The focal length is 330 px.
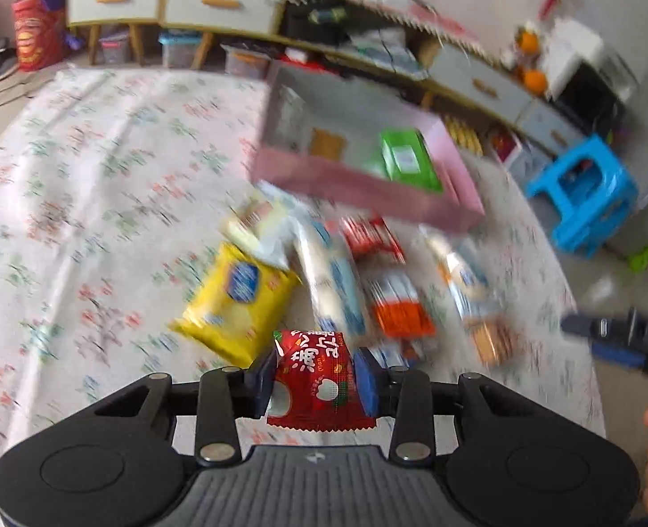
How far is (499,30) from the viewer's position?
0.937 meters

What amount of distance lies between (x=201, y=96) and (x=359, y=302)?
1.009ft

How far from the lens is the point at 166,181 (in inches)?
10.25

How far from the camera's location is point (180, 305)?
0.682 ft

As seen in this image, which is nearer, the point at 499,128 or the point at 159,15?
the point at 159,15

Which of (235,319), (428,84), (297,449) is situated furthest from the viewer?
(428,84)

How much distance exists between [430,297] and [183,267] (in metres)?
0.210

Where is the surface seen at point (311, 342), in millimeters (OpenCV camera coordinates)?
(-5, 33, 137)

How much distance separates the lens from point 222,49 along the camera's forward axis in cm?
94.3

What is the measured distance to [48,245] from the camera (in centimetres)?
19.0

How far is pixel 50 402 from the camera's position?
0.456 feet

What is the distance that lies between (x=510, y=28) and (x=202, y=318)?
4.851ft

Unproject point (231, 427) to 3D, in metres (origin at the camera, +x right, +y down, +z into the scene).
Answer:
(-0.021, 0.037, 0.066)

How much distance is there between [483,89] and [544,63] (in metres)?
0.354

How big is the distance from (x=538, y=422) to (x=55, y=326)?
25.4 centimetres

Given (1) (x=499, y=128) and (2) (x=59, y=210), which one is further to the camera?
(1) (x=499, y=128)

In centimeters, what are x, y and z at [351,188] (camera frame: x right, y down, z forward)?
(2.5, -6.8, 29.6)

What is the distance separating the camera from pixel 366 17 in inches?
34.18

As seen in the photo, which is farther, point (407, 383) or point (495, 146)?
point (495, 146)

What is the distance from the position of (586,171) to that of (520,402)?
1.727 meters

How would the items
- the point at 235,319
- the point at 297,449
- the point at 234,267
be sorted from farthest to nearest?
the point at 234,267 → the point at 235,319 → the point at 297,449

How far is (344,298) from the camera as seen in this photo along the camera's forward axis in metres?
0.230

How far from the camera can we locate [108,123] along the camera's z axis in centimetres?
27.7
